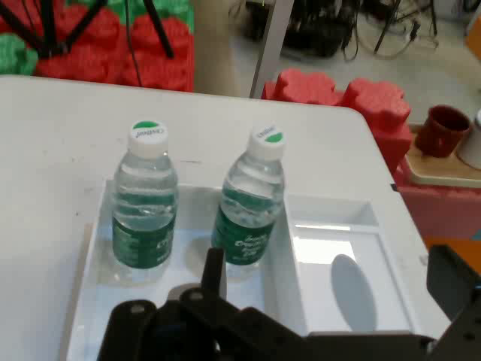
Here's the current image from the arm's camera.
Does the bottle at [146, 193] stretch wider than 3.2 cm? Return a boolean.

True

What's the depth of the bottle at [146, 193] in this frame? Roughly is fine. Use a full sentence.

In camera coordinates, the bottle at [146, 193] has a depth of 39 cm.

